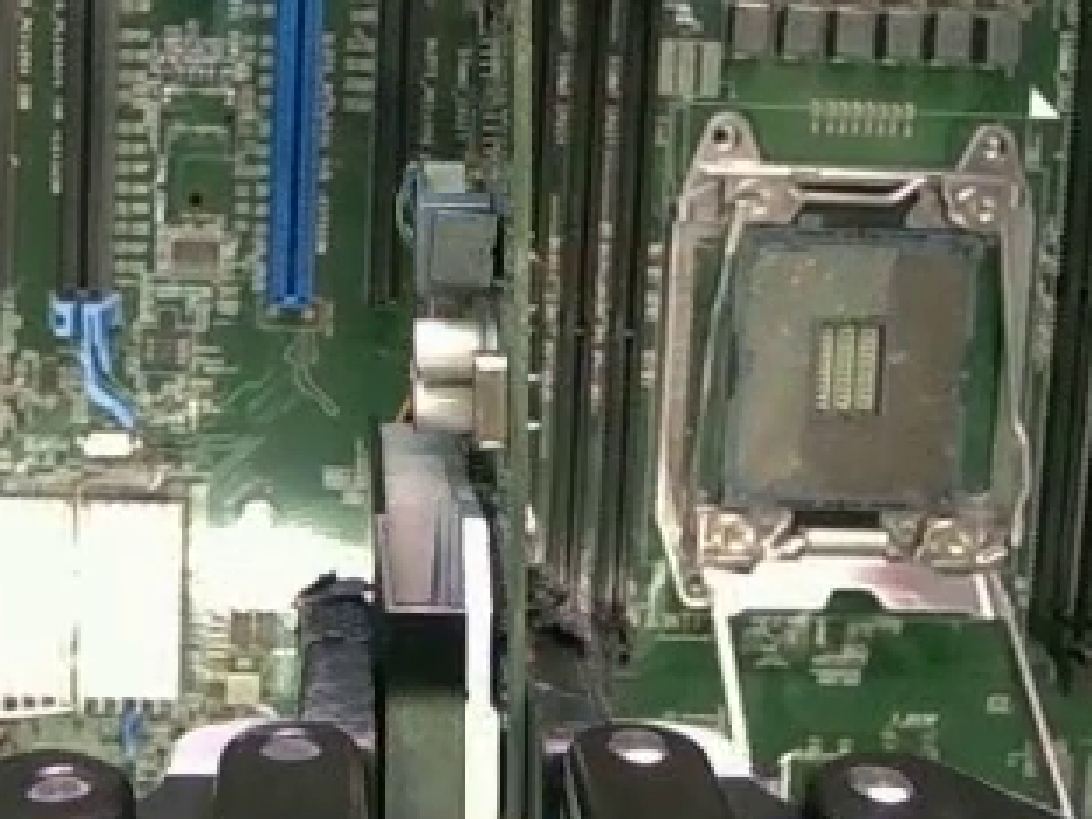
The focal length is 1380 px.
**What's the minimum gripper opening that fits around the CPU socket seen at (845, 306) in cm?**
7.5cm.

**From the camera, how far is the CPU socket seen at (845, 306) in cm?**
28.4cm.

